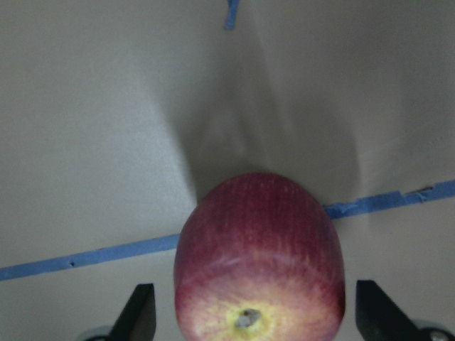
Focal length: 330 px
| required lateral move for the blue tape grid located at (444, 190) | right |
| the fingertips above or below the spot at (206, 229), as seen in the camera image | below |
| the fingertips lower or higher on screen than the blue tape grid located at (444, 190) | lower |
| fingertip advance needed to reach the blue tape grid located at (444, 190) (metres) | 0.005 |
